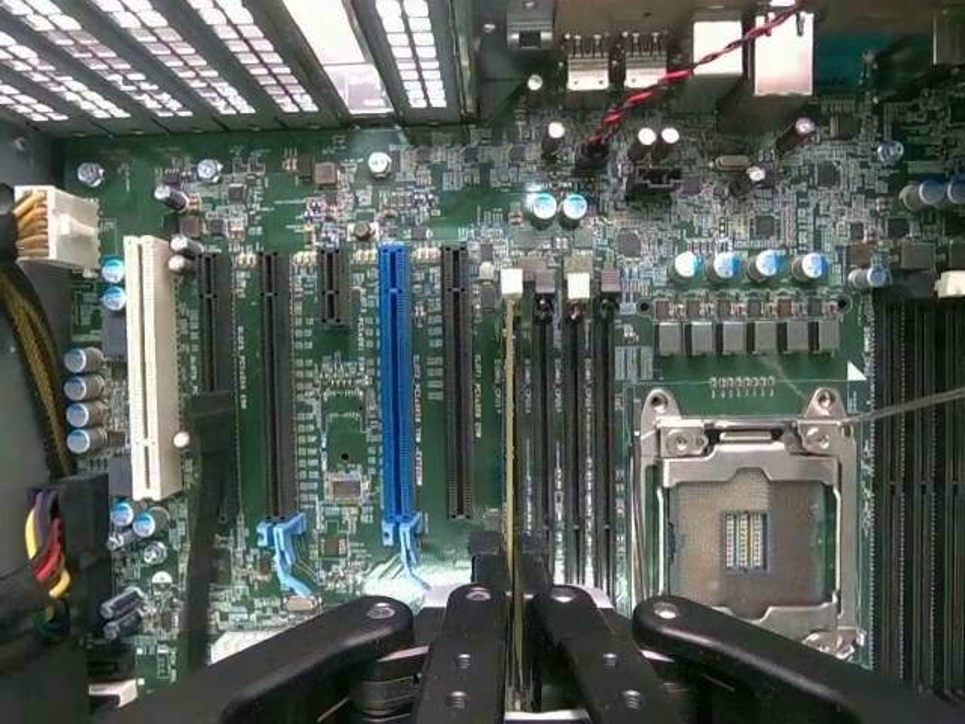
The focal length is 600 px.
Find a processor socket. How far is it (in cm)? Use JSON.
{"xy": [745, 501], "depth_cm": 20.0}
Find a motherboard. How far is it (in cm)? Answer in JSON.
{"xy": [370, 338], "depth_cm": 20.5}
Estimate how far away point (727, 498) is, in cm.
20.0
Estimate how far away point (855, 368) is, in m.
0.200
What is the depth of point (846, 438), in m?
0.198
